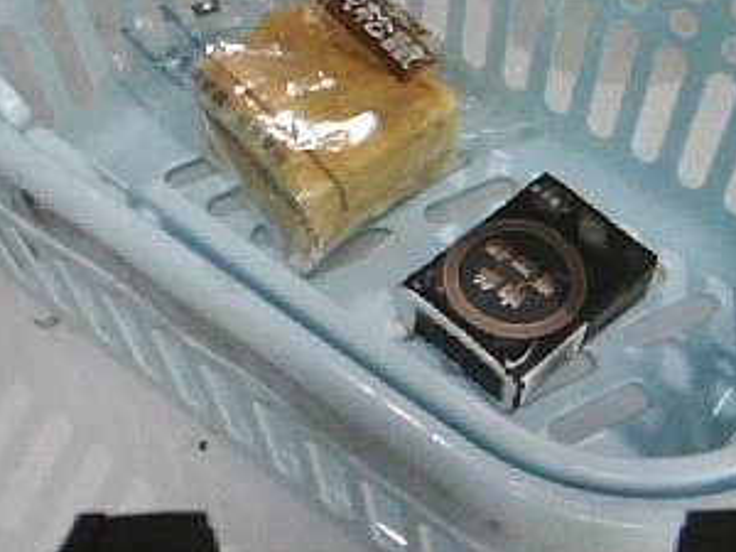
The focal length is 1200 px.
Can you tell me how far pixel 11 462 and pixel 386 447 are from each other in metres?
0.236

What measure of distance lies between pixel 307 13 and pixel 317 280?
97 mm

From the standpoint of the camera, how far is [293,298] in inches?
8.70

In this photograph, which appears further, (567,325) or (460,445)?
(567,325)

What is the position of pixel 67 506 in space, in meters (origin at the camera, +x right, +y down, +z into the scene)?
(-0.097, 0.075, 0.398)

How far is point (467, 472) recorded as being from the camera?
0.199 m

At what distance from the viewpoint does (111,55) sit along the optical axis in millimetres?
451

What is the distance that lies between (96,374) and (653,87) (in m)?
0.216

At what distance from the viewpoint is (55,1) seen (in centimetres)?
41.7

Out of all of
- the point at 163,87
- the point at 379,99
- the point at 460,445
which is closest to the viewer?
the point at 460,445

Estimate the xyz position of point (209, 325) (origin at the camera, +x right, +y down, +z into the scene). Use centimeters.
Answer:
(-2.9, 0.9, 22.3)

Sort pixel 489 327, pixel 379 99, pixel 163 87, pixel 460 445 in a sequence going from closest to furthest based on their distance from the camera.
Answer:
pixel 460 445
pixel 489 327
pixel 379 99
pixel 163 87

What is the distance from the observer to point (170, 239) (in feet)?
0.750

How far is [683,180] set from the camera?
429 millimetres

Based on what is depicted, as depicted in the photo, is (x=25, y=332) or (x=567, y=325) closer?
(x=567, y=325)

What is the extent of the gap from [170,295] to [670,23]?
226 millimetres

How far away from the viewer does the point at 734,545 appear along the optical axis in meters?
0.102

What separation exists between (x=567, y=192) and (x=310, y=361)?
231mm

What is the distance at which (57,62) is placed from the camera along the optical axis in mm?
432

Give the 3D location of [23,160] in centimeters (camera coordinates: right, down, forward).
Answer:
(-6.7, -2.2, 23.8)

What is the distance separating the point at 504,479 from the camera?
0.197 m

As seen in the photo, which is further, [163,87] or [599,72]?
[163,87]

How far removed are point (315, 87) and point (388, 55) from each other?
0.028 m
